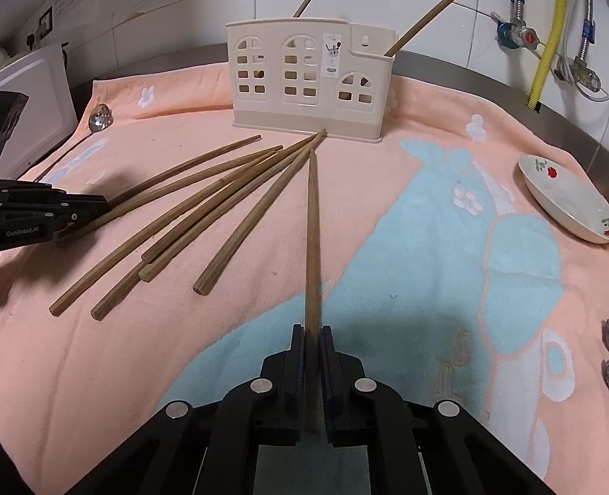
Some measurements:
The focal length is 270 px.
distance camera the single chopstick at (312, 230)
=> ~18.1 cm
distance camera the spot at pixel (215, 97)
=> ~36.3 cm
distance camera the holder at (308, 85)
=> ~26.2 cm
